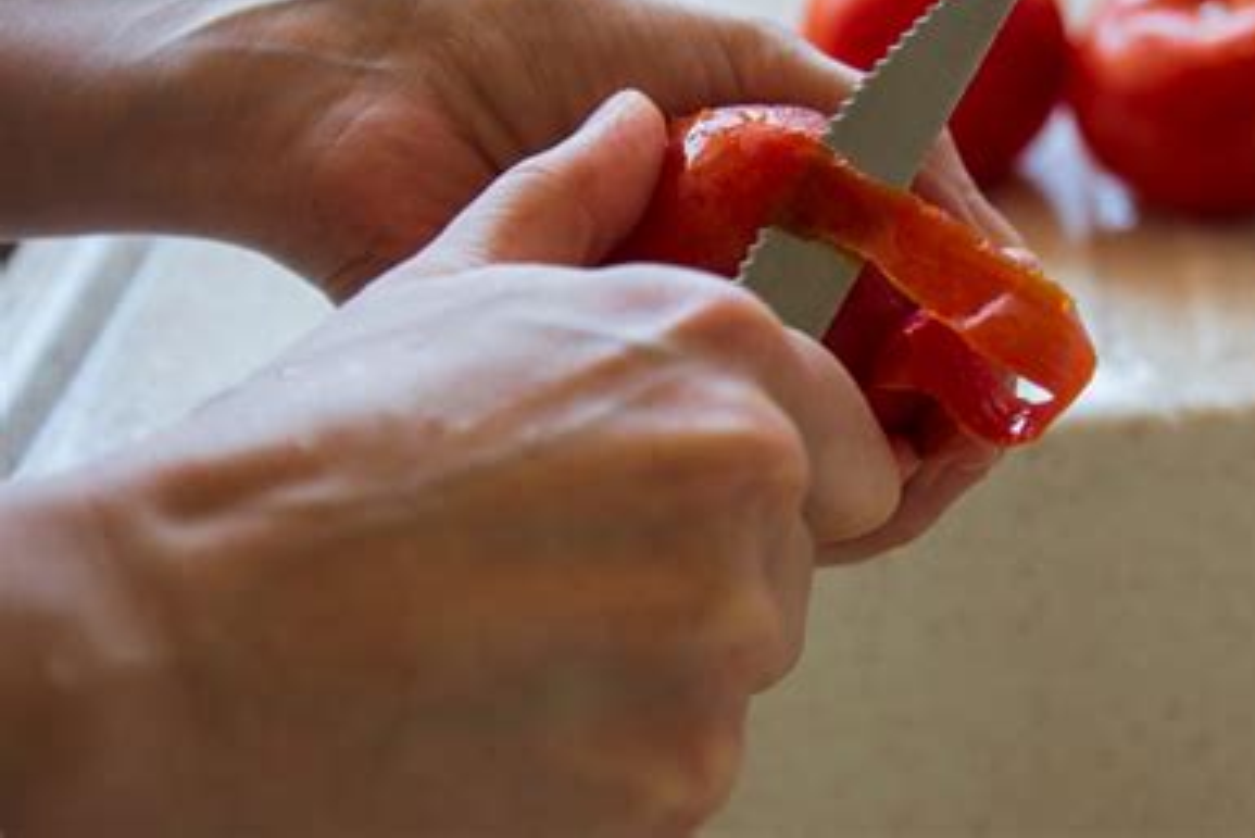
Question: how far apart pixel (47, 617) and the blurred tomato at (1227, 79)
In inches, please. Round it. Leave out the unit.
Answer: 14

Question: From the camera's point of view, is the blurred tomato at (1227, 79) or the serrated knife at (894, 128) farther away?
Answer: blurred tomato

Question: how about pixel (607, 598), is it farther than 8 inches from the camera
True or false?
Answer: True

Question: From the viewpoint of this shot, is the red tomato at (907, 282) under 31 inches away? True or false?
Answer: True

